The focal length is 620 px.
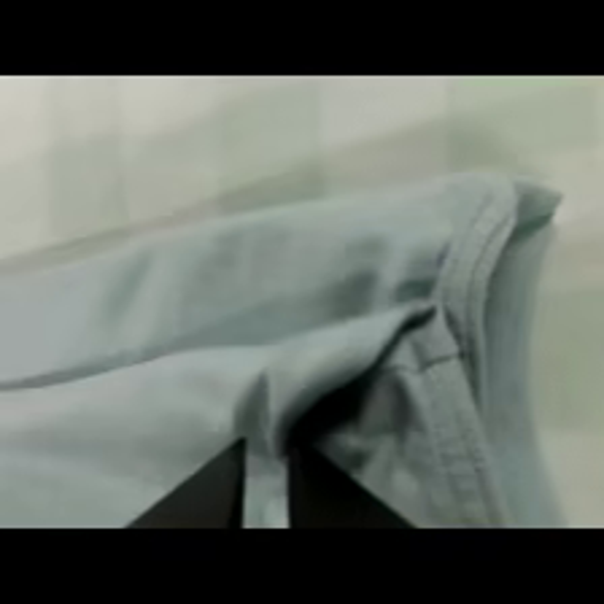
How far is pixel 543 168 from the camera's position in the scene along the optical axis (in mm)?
171

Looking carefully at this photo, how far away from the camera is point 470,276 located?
0.17m

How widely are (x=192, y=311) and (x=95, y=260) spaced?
0.168 ft

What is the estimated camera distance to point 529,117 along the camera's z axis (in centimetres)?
17.2

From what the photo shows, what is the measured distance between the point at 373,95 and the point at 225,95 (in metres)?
0.05

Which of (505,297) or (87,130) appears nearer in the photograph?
(505,297)

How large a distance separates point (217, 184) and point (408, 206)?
72 millimetres

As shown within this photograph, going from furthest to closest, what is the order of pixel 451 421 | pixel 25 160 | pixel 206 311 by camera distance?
1. pixel 25 160
2. pixel 206 311
3. pixel 451 421

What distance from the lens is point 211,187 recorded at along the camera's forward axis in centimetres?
22.0

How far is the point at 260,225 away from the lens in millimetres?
199

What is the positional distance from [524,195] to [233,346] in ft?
0.32

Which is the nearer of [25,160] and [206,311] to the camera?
[206,311]

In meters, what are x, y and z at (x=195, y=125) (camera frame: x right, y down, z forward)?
(-0.024, -0.075, 0.220)

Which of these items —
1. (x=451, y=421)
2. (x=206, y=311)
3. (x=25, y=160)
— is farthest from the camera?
(x=25, y=160)

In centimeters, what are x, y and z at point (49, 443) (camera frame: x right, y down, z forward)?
(-7.8, 4.0, 22.8)

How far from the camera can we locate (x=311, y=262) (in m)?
0.19

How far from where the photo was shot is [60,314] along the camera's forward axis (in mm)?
238

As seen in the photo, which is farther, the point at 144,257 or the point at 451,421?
the point at 144,257

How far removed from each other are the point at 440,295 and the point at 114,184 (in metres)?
0.13

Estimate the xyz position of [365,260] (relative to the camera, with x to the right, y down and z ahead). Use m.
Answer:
(0.030, -0.022, 0.179)

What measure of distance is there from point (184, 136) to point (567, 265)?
13.4cm

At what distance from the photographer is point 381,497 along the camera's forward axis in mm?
179

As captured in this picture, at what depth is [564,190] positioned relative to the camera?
0.17 meters
